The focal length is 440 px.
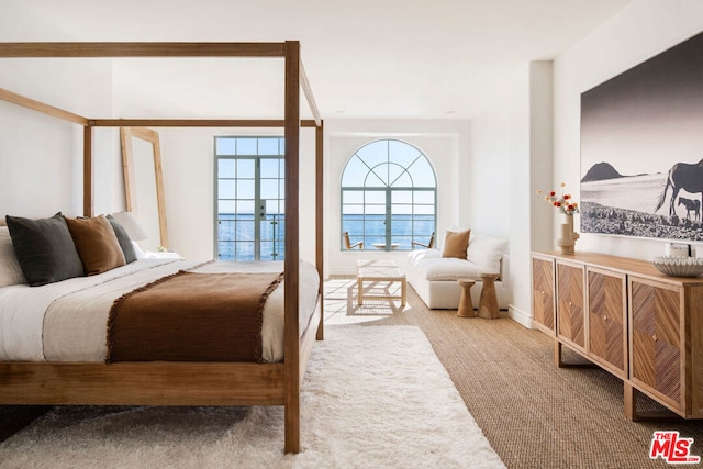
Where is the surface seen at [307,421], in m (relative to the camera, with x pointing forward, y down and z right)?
(2.34, 1.00, -0.24)

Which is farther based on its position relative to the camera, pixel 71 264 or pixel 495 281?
pixel 495 281

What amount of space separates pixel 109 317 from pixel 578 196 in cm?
375

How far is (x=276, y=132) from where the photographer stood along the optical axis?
773cm

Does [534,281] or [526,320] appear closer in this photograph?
[534,281]

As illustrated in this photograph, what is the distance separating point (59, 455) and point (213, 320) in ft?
3.01

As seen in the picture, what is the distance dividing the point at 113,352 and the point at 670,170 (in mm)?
3331

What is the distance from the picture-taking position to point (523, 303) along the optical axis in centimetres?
463

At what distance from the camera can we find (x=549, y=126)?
173 inches

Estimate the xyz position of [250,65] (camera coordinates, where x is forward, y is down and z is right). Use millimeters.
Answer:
(4586, -1778, -1056)

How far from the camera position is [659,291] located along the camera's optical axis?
212 cm

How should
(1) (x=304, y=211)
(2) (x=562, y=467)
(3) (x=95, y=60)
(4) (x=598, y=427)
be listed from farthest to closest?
(1) (x=304, y=211) > (3) (x=95, y=60) > (4) (x=598, y=427) > (2) (x=562, y=467)

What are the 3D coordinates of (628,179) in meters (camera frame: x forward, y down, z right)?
(3.14, -0.39, 1.99)

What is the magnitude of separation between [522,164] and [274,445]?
3798 mm

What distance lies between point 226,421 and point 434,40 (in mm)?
3487

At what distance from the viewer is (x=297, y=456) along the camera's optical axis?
1.98 meters

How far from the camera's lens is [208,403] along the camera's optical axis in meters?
2.05

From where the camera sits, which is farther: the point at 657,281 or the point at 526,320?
the point at 526,320

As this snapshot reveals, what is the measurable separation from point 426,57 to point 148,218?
15.1 feet

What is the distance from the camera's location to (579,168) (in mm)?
3895

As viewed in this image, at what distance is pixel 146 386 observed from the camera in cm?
205

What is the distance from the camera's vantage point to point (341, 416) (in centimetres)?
239

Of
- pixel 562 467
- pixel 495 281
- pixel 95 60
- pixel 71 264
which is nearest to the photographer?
pixel 562 467
